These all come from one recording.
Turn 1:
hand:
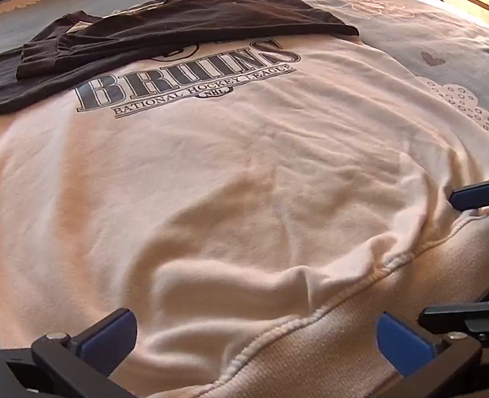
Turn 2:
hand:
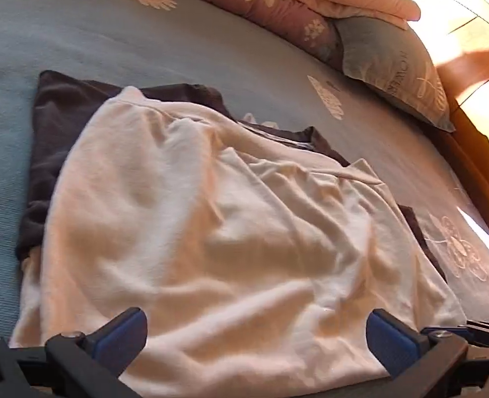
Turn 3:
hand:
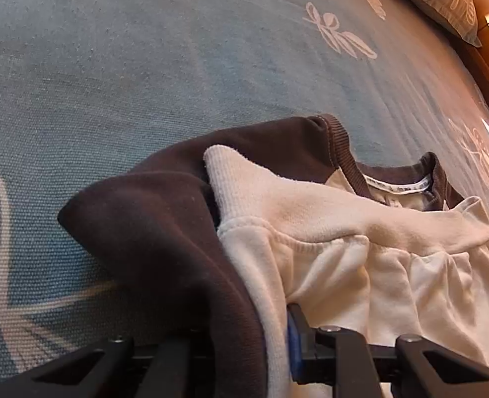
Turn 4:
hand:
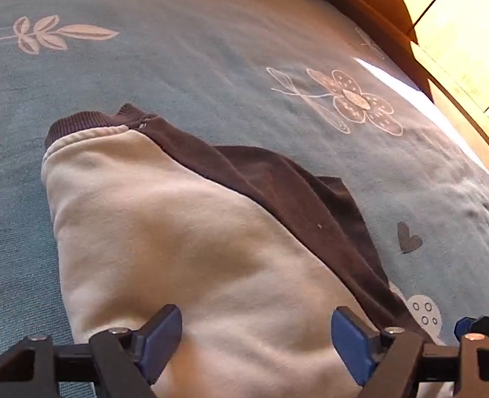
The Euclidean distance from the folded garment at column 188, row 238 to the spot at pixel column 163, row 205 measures 0.8 inches.
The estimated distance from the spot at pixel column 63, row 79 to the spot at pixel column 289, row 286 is 9.7 inches.
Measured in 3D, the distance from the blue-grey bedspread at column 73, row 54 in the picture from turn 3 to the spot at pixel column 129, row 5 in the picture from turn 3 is 2.6 inches.
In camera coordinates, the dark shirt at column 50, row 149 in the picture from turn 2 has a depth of 8.4 inches.
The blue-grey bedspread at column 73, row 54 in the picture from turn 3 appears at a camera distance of 6.5 inches.
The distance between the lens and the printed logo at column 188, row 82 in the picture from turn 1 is 12.8 inches.
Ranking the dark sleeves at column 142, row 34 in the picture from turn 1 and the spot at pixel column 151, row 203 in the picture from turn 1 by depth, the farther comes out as the dark sleeves at column 142, row 34 in the picture from turn 1.
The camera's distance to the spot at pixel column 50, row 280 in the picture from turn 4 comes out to 7.0 inches.
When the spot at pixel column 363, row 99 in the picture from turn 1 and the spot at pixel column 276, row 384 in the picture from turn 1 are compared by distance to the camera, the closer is the spot at pixel column 276, row 384 in the picture from turn 1.
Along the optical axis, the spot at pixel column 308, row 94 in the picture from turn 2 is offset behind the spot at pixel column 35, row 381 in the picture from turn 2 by 20.4 inches.
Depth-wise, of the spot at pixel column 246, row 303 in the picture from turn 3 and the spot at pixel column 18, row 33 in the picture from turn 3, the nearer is the spot at pixel column 246, row 303 in the picture from turn 3.
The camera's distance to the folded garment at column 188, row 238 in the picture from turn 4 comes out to 7.1 inches.
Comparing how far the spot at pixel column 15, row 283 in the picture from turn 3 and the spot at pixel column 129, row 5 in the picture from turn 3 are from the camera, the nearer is the spot at pixel column 15, row 283 in the picture from turn 3.
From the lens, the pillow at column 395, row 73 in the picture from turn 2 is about 33.0 inches away.
